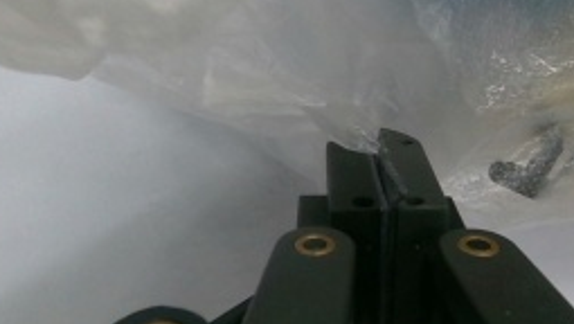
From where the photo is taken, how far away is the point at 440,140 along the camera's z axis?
12.1 cm

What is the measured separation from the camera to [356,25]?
13.4cm

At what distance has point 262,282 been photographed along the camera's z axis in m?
0.069

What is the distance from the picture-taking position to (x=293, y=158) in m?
0.132

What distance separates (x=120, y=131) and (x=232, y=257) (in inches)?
1.91

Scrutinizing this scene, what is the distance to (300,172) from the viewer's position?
134 millimetres

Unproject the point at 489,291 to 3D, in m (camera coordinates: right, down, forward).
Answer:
(0.027, 0.018, 0.063)

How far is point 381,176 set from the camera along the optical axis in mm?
95

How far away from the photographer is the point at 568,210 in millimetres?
124

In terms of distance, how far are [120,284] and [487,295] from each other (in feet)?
0.309

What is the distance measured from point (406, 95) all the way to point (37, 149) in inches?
3.93

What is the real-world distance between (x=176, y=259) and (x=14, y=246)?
40 mm

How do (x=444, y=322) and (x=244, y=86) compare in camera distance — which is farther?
(x=244, y=86)

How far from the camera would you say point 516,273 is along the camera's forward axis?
0.217 ft

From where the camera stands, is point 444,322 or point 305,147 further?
point 305,147

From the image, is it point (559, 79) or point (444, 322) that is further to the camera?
point (559, 79)

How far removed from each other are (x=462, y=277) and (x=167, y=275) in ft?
0.274

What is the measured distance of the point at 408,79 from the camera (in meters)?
0.127

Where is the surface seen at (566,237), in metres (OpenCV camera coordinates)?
(0.075, 0.020, 0.124)

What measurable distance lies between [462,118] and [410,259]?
0.055 meters

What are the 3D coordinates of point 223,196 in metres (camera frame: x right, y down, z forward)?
(-0.017, 0.010, 0.139)
